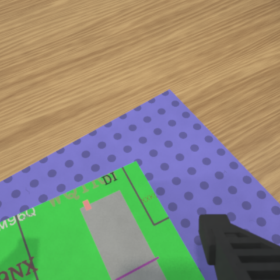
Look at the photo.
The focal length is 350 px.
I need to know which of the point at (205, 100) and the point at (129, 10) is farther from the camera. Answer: point at (129, 10)
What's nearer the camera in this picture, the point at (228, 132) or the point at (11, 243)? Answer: point at (11, 243)
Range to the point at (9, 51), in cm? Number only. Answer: 27.5
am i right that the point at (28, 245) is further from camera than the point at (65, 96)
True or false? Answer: false
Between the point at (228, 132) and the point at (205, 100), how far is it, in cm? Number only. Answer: 3.0
